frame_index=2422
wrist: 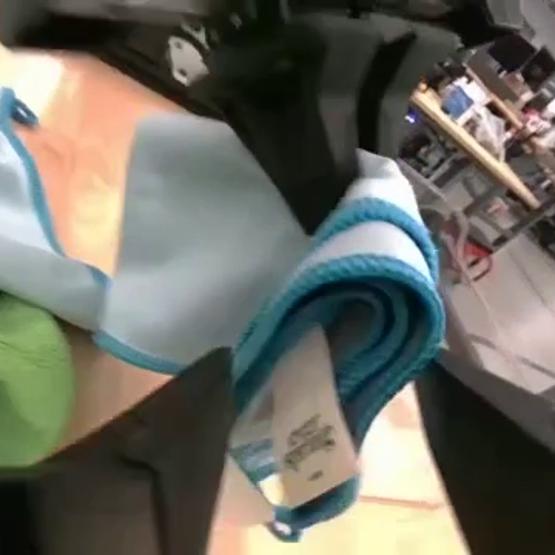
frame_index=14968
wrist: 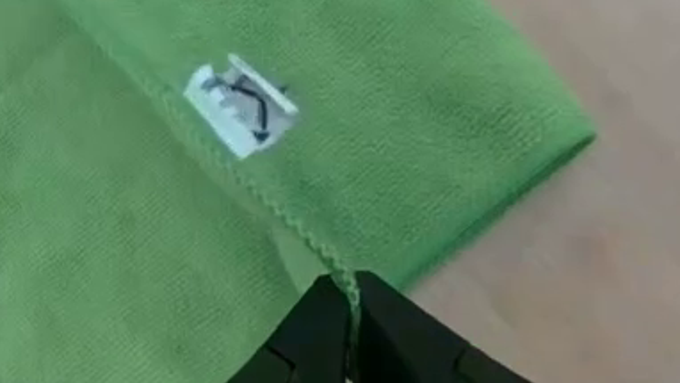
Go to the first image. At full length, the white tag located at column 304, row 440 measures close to 3 centimetres.
